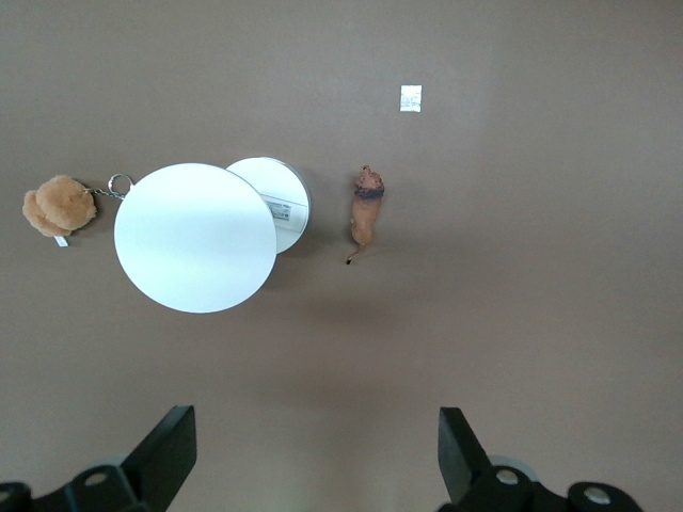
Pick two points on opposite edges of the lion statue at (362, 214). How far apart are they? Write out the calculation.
Actual size ≈ 3.1 cm
Endpoints: (351, 213), (377, 217)
Size in pixels = √((377 − 351)² + (217 − 213)²) = 26 px
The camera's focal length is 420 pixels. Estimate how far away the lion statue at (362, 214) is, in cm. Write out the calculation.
Distance from the camera = focal length × actual size / size in pixels = 420 × 3.1 / 26 = 50.1 cm
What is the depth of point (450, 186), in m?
0.517
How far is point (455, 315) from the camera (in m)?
0.562
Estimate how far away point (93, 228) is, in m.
0.525
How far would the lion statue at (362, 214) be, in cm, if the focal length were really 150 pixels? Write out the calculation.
Distance from the camera = focal length × actual size / size in pixels = 150 × 3.1 / 26 = 17.9 cm
